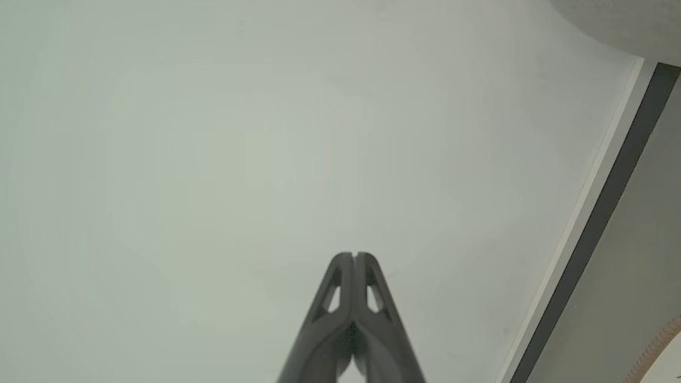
Q1. Could you estimate how much farther the surface at 104,255 is from the camera than the surface at 105,78?
A. 22.3 centimetres
B. 10.9 centimetres
C. 45.3 centimetres
D. 5.4 centimetres
A1. B. 10.9 centimetres

Q2. How much more remote from the camera is the surface at 73,313 than the surface at 152,67?
A. 16.2 centimetres
B. 8.9 centimetres
C. 4.9 centimetres
D. 29.7 centimetres
A2. A. 16.2 centimetres

Q3. Judging from the image, how far is the surface at 191,70 from the surface at 104,255?
A. 34.8 centimetres
B. 19.4 centimetres
A3. A. 34.8 centimetres

Q4. how far is it the surface at 209,194 to the surface at 105,78
A. 74.9 centimetres
B. 19.9 centimetres
C. 145.2 centimetres
D. 38.6 centimetres
A4. B. 19.9 centimetres

Q5. Give the depth of the surface at 209,194 relative to the camera.
A. 121.3 centimetres
B. 84.6 centimetres
C. 58.9 centimetres
A5. C. 58.9 centimetres

Q6. Quick one: depth of the surface at 377,1?
A. 48.7 centimetres
B. 27.3 centimetres
A6. A. 48.7 centimetres

Q7. Find the distance between the surface at 191,70 and the camera.
A. 32.1 centimetres
B. 83.1 centimetres
C. 51.7 centimetres
A7. C. 51.7 centimetres

Q8. How far is it from the surface at 377,1 over to the surface at 73,313?
A. 140.4 centimetres
B. 73.2 centimetres
A8. B. 73.2 centimetres

